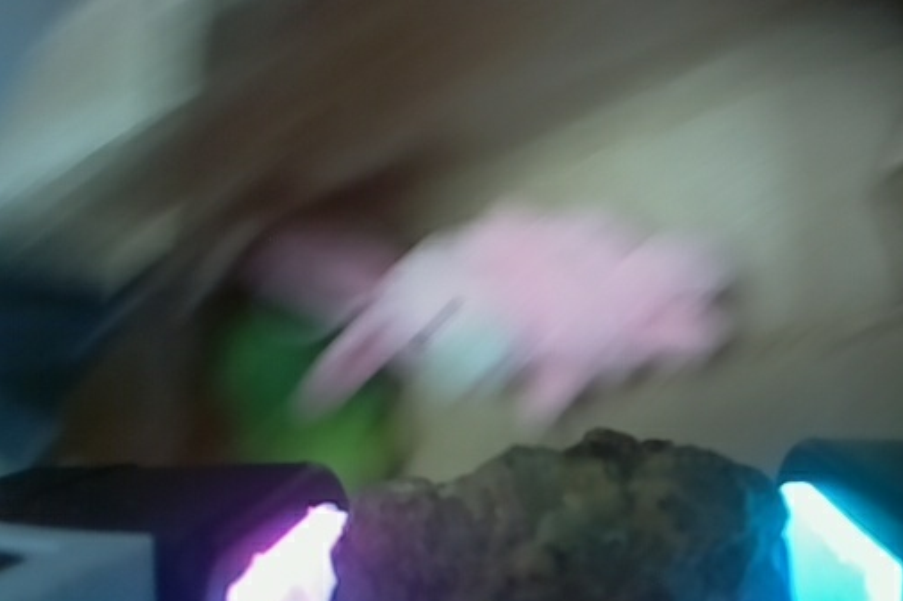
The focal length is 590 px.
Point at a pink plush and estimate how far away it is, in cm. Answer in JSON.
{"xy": [568, 302], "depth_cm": 13.4}
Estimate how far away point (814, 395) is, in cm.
14.9
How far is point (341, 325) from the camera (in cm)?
14.3
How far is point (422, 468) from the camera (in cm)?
16.8
